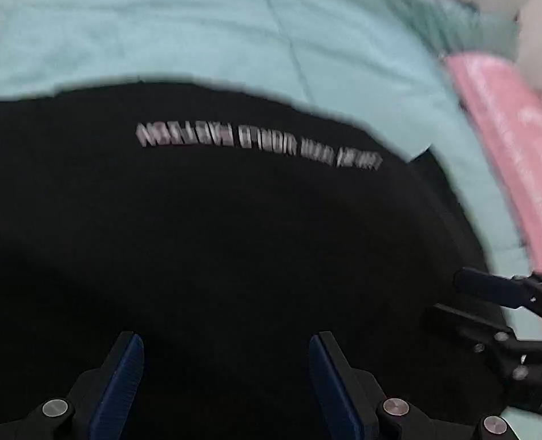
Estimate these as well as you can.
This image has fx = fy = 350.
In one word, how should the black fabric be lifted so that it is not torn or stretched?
Gently
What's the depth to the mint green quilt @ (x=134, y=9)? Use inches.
13.5 inches
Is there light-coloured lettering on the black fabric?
Yes, a line of light-coloured lettering is visible on the black fabric.
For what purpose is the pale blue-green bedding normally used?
It is normally used to cover a bed.
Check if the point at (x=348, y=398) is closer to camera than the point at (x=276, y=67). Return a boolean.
true
